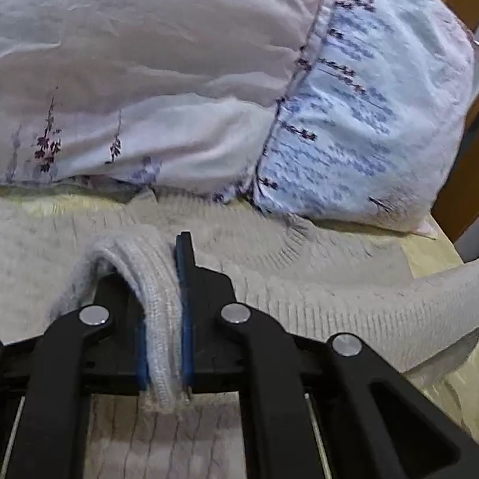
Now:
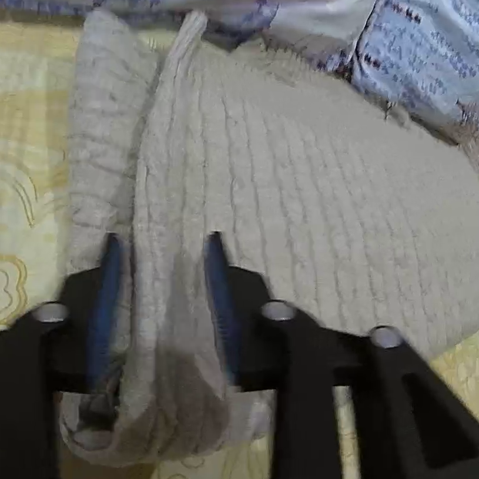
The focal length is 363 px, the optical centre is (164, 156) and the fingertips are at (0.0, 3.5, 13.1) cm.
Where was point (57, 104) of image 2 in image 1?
out of view
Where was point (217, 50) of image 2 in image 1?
[114, 205]
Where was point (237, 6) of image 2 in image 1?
[124, 168]
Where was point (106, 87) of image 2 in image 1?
[4, 264]
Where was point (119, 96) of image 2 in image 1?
[14, 269]
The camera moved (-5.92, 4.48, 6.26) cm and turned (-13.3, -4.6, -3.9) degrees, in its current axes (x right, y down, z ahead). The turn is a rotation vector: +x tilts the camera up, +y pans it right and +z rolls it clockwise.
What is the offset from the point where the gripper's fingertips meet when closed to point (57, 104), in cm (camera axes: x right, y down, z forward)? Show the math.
Match in image 1: out of view, so can't triangulate
Depth by eye: about 18.1 cm
Right of the camera: about -5.5 cm
Down from the camera: about -2.7 cm
Offset = (right, down, depth) - fingertips = (-5.5, -2.7, 18.1) - (0.0, 3.5, 13.1) = (-5.5, -6.2, 5.0) cm
Between the fingers? no
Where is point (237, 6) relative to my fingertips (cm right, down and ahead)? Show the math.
Match in image 1: (124, 168)
Lens distortion: too large to triangulate
Depth by eye: about 23.9 cm
Right of the camera: about 5.2 cm
Down from the camera: about -10.7 cm
Offset = (right, down, depth) - fingertips = (5.2, -10.7, 23.9) - (0.0, 3.5, 13.1) = (5.2, -14.2, 10.8) cm
Between the fingers? no
